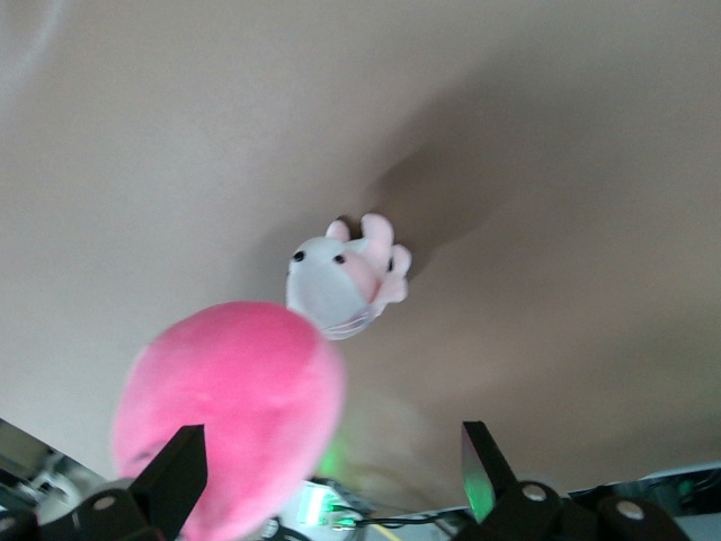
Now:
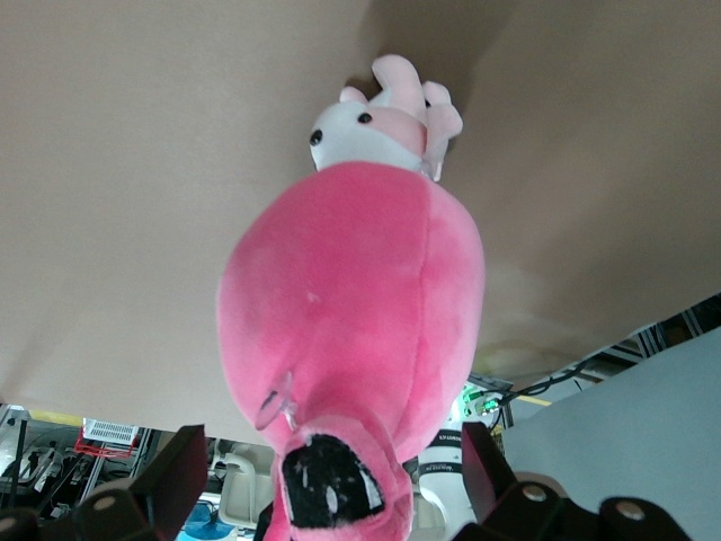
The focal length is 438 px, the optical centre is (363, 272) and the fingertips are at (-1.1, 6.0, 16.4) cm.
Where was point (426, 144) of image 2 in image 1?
[375, 296]
